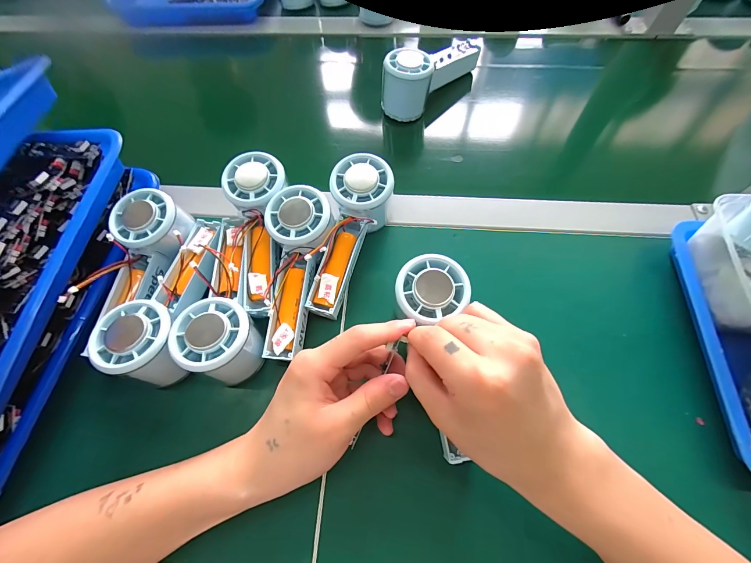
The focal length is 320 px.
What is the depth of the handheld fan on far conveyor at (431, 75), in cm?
40.7
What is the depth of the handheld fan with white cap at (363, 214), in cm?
31.0
